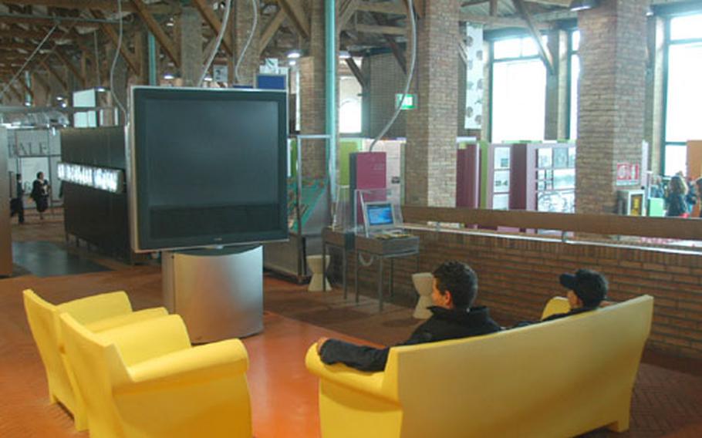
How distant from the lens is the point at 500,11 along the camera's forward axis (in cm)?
2102

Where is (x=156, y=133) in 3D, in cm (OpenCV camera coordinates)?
(-158, -70, 597)

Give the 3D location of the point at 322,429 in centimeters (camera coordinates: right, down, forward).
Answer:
(-15, 115, 400)

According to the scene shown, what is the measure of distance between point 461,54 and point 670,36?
17.3ft

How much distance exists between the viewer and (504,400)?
12.3 feet

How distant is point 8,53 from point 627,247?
93.8ft

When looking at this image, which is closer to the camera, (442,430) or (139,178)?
(442,430)

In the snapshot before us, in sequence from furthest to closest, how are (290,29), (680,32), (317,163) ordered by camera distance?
(290,29), (680,32), (317,163)

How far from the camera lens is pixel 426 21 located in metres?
12.2

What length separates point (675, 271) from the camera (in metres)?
5.98

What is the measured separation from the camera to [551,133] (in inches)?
790

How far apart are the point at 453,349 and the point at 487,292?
409 cm

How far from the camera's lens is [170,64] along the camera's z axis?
28.9m

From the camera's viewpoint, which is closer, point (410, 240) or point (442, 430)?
point (442, 430)

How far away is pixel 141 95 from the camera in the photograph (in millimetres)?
5867

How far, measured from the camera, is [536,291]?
23.0 ft

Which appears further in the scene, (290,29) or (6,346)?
(290,29)

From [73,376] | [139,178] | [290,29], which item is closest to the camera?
[73,376]

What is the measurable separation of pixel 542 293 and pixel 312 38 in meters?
8.01

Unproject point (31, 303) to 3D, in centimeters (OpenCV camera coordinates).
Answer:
(-206, 54, 472)

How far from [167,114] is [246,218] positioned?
1132 mm

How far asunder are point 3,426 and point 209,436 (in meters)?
1.59

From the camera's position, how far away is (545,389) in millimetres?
3908
